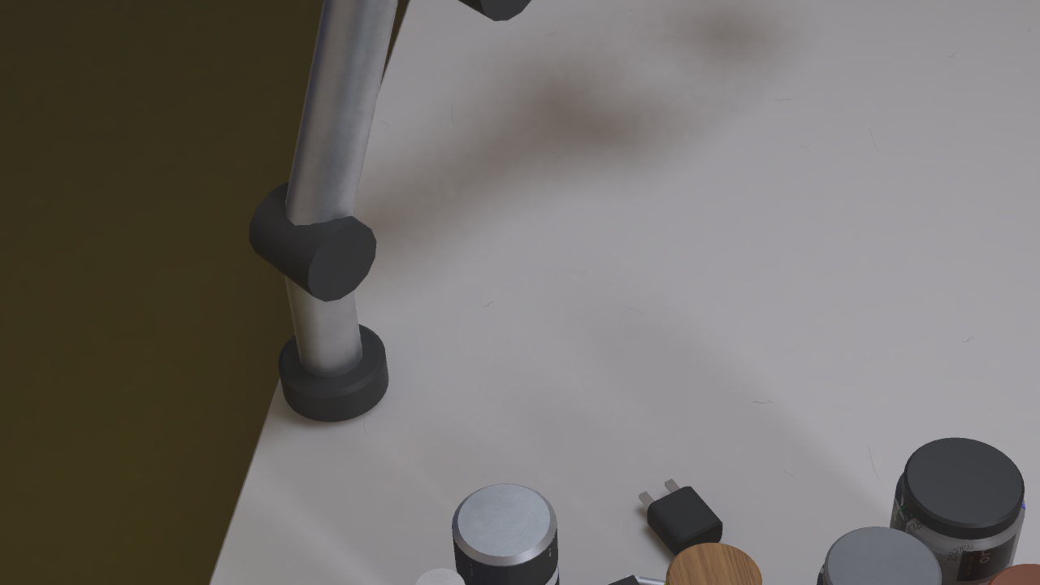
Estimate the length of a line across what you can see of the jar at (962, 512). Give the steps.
Physical span: about 7.8 cm
Edge pixels: (893, 501), (1022, 522)
Span in pixels = sqrt((1022 - 893)^2 + (522 - 501)^2) = 131 px
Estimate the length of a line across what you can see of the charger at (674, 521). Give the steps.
Physical span: about 4.0 cm
Edge pixels: (658, 535), (701, 499)
Span in pixels = sqrt((701 - 658)^2 + (535 - 499)^2) = 56 px
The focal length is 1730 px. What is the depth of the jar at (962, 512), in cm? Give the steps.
Depth = focal length * physical span / span in pixels = 1730 * 7.8 / 131 = 103.0 cm
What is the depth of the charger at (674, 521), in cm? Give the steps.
Depth = focal length * physical span / span in pixels = 1730 * 4.0 / 56 = 123.6 cm
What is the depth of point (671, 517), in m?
1.206
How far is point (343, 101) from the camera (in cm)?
116.6
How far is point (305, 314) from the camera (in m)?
1.262
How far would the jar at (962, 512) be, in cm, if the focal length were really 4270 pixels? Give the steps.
Depth = focal length * physical span / span in pixels = 4270 * 7.8 / 131 = 254.2 cm
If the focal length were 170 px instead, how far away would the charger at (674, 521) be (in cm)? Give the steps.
Depth = focal length * physical span / span in pixels = 170 * 4.0 / 56 = 12.1 cm
